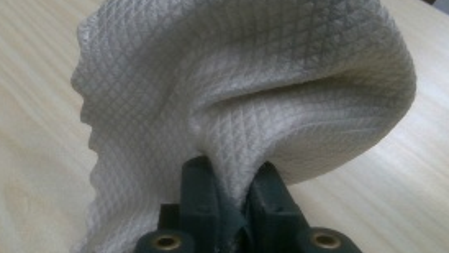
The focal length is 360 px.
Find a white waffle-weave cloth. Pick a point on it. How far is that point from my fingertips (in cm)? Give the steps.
Where the fingertips would meet: at (220, 182), depth ≈ 11.2 cm
White waffle-weave cloth: at (256, 69), depth ≈ 8.6 cm
Forward = object depth − fingertip depth = 8.6 − 11.2 = -2.6 cm
Right of the fingertips ≈ 0.7 cm
Down from the fingertips ≈ -2.9 cm
Straight-line distance = √(forward² + right² + down²) = √((-2.6)² + 0.7² + (-2.9)²) = 4.0 cm
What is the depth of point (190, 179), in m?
0.09
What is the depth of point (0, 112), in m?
0.18
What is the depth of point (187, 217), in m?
0.07
